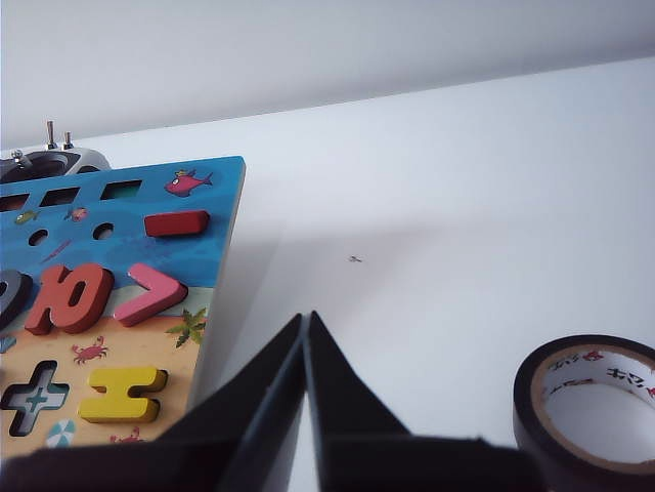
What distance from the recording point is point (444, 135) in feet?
1.405

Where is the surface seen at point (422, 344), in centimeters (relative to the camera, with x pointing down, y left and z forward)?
(5.0, -4.4, 23.3)

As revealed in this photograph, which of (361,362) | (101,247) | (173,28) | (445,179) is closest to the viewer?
(361,362)

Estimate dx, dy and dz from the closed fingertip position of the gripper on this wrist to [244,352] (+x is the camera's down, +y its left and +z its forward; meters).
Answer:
(0.020, 0.039, 0.153)

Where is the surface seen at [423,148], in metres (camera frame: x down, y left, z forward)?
(-0.086, -0.080, 0.417)

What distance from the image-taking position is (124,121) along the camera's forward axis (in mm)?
639

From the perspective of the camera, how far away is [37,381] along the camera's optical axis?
22.6cm

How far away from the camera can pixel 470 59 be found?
54.5cm

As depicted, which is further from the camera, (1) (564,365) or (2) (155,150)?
(2) (155,150)

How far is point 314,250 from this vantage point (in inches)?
12.45

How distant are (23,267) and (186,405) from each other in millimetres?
140

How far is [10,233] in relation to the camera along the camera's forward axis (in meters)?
0.289

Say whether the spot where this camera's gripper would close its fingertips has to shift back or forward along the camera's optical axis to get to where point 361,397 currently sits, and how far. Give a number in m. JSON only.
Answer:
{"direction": "back", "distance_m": 0.019}

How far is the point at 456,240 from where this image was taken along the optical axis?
0.297m

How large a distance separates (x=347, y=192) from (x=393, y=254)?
0.098 meters

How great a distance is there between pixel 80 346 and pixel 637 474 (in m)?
0.239

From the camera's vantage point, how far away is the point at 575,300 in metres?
0.238

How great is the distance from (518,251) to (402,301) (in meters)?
0.078

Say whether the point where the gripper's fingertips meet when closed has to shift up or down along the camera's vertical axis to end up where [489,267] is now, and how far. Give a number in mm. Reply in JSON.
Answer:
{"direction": "up", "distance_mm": 24}

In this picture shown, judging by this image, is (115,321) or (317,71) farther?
(317,71)

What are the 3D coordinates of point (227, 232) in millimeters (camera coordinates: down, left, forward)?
(-7, 59, 261)

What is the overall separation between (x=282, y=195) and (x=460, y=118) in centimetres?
19.3

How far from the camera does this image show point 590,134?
37.5cm

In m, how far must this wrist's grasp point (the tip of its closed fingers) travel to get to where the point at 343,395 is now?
0.024

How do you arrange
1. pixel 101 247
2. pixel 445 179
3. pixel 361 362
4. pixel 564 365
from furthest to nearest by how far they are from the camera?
pixel 445 179 → pixel 101 247 → pixel 361 362 → pixel 564 365

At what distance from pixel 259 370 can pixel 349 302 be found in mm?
180

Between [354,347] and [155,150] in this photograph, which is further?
[155,150]
